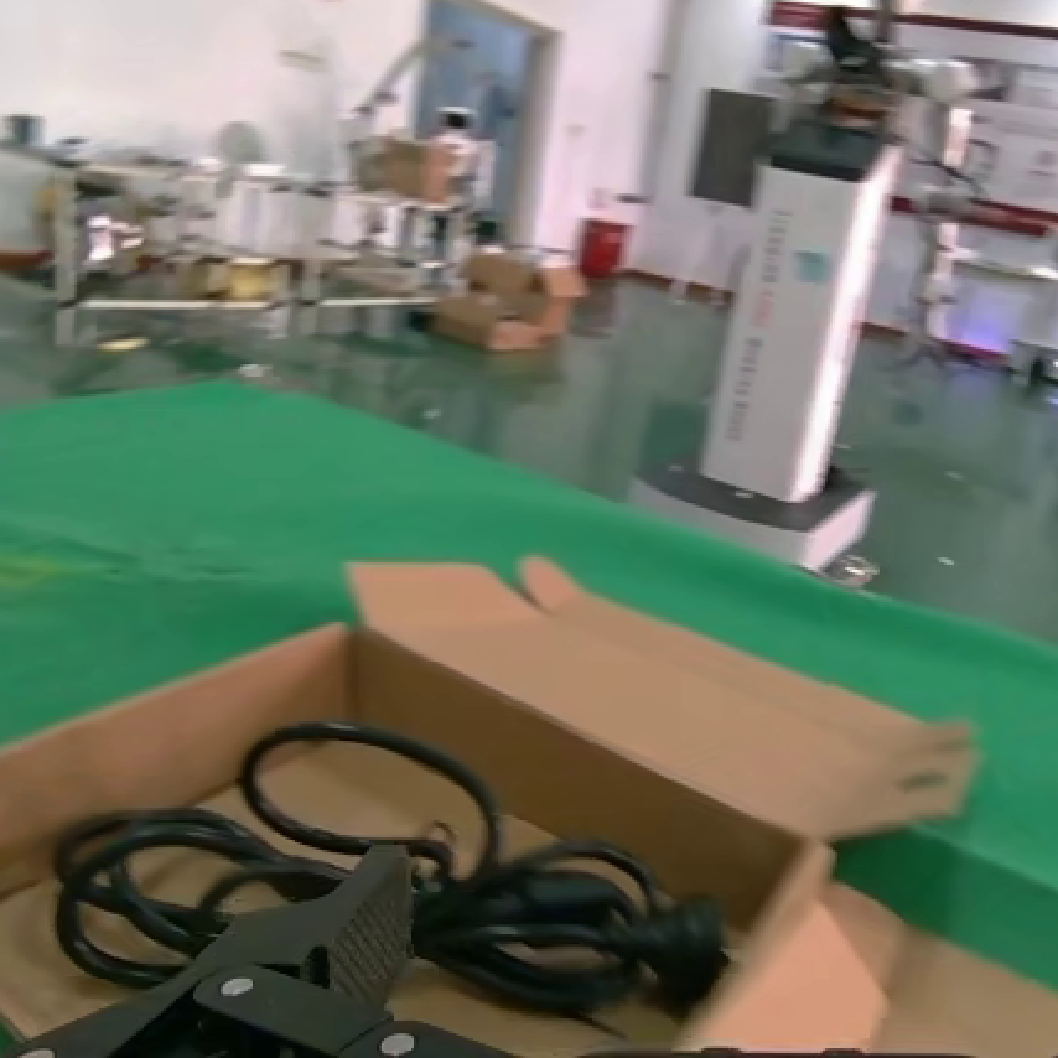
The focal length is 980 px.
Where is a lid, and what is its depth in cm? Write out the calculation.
Position in the image: (811, 759)
Edge pixels: (351, 571), (955, 810)
Span in the image = sqrt((955 - 351)^2 + (810 - 571)^2) = 650 px
Real span: about 31.1 cm
Depth = focal length * real span / span in the image = 980 * 31.1 / 650 = 46.9 cm
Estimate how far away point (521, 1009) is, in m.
0.33
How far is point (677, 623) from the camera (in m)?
0.64
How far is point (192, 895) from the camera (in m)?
0.34
